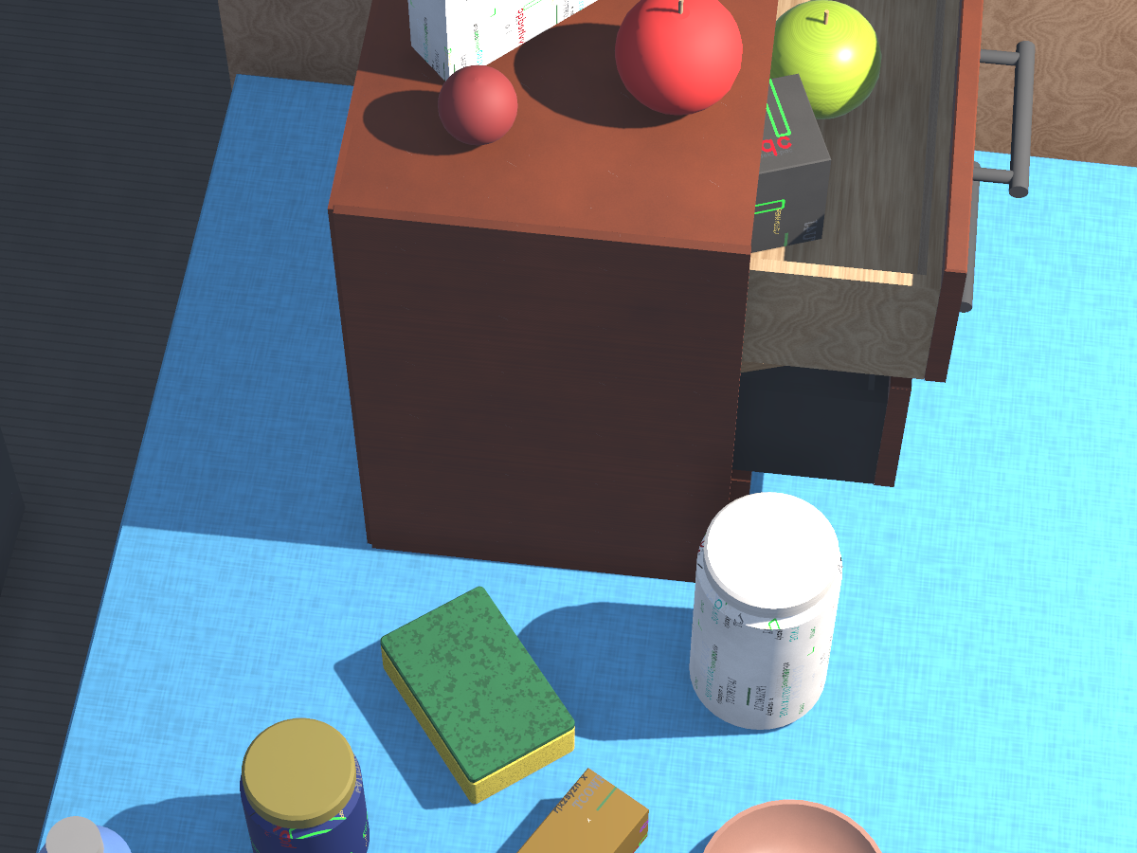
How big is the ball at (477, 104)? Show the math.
Real size ≈ 4.1 cm
Edges: (477, 65), (477, 144)
Size in pixels = 144 - 65 = 79 px
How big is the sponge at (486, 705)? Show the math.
Real size ≈ 11.7 cm
Edges: (426, 613), (530, 773)
Size in pixels = √((530 - 426)² + (773 - 613)²) = 191 px
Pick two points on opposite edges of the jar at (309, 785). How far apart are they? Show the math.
Real size ≈ 7.0 cm
Edges: (240, 785), (362, 785)
Size in pixels = 362 - 240 = 122 px
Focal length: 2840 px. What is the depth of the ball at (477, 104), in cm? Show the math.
Distance = focal length × real size / size in pixels = 2840 × 4.1 / 79 = 147.4 cm
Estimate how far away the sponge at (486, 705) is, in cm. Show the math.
Distance = focal length × real size / size in pixels = 2840 × 11.7 / 191 = 174.0 cm
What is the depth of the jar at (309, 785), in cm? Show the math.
Distance = focal length × real size / size in pixels = 2840 × 7.0 / 122 = 163.0 cm
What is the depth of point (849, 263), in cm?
162.8
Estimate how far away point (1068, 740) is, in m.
1.726
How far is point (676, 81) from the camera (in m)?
1.500
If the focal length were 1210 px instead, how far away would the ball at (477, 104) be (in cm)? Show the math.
Distance = focal length × real size / size in pixels = 1210 × 4.1 / 79 = 62.8 cm
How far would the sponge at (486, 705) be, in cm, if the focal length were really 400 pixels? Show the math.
Distance = focal length × real size / size in pixels = 400 × 11.7 / 191 = 24.5 cm
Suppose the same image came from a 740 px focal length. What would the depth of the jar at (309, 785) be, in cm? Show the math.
Distance = focal length × real size / size in pixels = 740 × 7.0 / 122 = 42.5 cm
